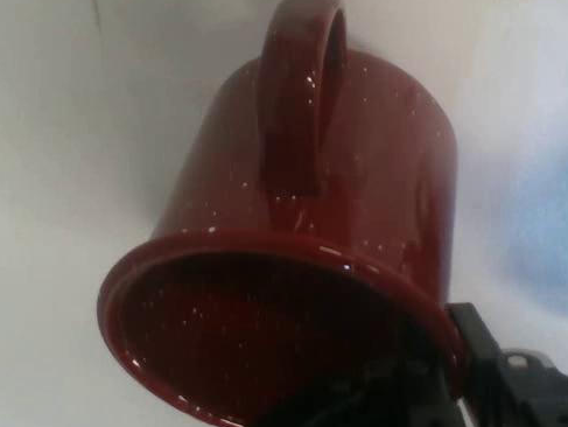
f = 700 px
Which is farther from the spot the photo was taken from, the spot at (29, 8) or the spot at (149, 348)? The spot at (29, 8) is further away.
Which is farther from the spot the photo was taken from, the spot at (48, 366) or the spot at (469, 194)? The spot at (48, 366) is further away.
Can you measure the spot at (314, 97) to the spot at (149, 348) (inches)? 3.5 inches
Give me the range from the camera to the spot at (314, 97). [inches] About 5.5 inches from the camera.
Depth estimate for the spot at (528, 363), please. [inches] Roughly 5.4 inches.
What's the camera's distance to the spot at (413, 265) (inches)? 5.9 inches, roughly.
